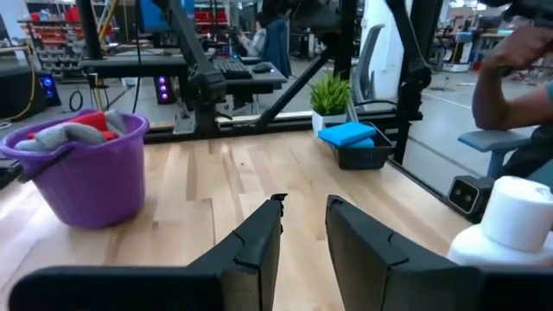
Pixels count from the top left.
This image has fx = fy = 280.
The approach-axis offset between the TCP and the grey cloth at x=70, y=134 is 19.5 centimetres.
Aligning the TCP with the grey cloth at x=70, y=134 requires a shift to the left.
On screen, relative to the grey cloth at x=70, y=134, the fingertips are lower.
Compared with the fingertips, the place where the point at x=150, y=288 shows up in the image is lower.
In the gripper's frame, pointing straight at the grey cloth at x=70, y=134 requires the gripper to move down.
